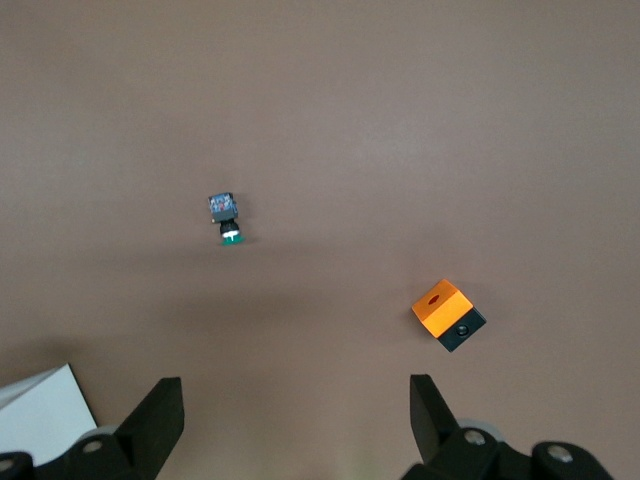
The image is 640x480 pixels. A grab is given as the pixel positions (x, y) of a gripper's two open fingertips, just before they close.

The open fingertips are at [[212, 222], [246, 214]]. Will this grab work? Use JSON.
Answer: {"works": true}

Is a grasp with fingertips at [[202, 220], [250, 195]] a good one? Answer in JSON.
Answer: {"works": true}

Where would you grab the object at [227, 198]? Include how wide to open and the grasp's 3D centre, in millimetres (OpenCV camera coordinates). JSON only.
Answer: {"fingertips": [[209, 221], [248, 212]], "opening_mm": 65, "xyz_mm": [-148, -39, 612]}

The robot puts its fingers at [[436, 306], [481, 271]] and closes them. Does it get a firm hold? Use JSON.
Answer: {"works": false, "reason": "finger_hits_object"}

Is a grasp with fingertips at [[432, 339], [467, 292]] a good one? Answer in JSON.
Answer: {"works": true}

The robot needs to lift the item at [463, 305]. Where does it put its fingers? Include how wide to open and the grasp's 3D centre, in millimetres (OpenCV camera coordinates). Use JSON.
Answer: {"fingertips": [[426, 334], [471, 295]], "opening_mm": 90, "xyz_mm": [193, 113, 588]}

